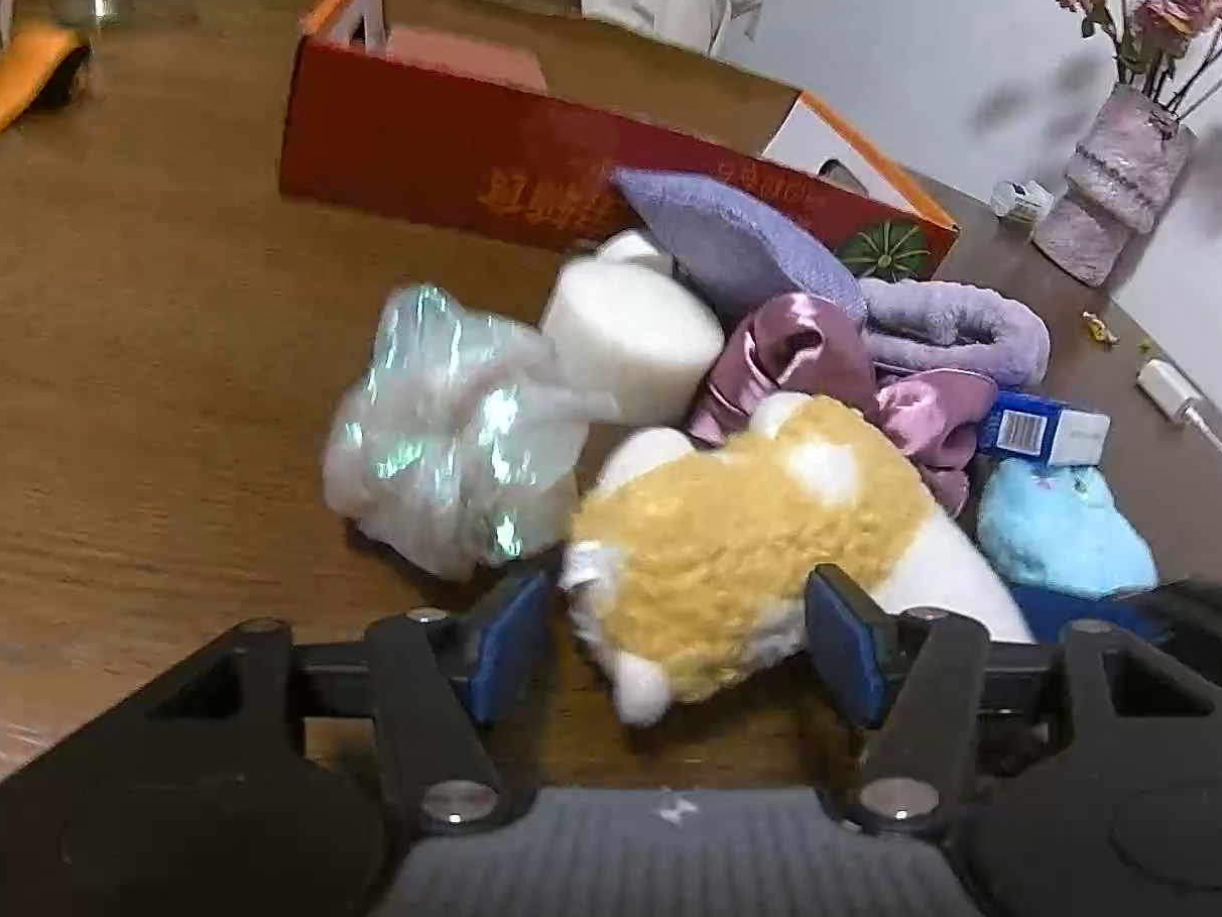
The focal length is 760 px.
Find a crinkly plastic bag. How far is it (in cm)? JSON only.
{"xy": [454, 430], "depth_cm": 14.8}
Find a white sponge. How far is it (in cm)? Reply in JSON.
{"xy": [630, 339], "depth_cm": 23.5}
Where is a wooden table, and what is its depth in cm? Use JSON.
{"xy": [101, 329], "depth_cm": 17.9}
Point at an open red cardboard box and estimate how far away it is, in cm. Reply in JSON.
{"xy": [504, 157], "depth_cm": 28.6}
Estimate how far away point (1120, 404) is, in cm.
51.3
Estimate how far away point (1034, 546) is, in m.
0.24
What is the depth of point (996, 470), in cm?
28.1
